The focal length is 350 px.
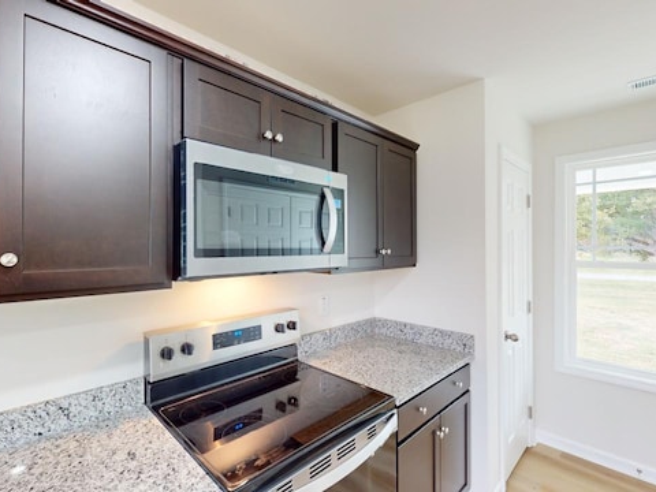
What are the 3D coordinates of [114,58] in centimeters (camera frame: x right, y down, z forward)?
(-63, -55, 95)

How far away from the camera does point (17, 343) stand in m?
1.00

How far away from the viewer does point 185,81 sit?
1.11 meters

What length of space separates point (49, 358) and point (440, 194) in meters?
2.12

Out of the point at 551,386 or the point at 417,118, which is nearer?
the point at 417,118

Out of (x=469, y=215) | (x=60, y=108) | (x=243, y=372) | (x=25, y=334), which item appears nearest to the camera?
(x=60, y=108)

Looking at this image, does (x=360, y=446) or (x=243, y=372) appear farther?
(x=243, y=372)

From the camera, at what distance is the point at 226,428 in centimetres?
118

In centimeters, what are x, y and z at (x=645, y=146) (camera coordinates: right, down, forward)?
(206, -65, 255)

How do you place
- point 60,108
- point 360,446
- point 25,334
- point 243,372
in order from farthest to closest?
point 243,372, point 360,446, point 25,334, point 60,108

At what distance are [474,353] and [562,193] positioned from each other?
1.55m

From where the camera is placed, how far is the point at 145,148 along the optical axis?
101 cm

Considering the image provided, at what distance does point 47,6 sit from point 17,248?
63 cm

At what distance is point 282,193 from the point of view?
1.36 m

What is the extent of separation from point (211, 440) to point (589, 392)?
9.29 ft

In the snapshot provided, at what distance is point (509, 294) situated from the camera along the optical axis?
2.44 metres

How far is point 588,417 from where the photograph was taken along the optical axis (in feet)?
9.06

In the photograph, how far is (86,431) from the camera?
1.08 m

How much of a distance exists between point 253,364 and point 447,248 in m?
1.34

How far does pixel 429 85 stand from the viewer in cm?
213

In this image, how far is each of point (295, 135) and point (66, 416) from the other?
53.2 inches

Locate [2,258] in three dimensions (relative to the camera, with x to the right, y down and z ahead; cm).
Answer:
(-78, 3, 74)

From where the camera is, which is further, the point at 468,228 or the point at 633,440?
the point at 633,440
